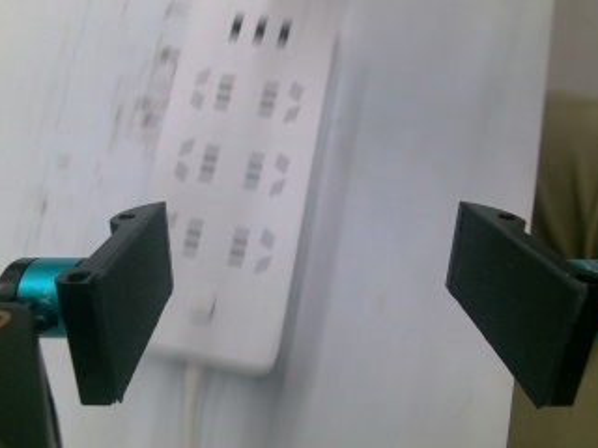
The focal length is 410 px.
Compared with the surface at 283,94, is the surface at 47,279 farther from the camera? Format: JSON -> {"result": false}
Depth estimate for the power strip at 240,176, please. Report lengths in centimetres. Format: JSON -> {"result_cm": 21.9}
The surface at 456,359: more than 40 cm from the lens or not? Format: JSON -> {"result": false}
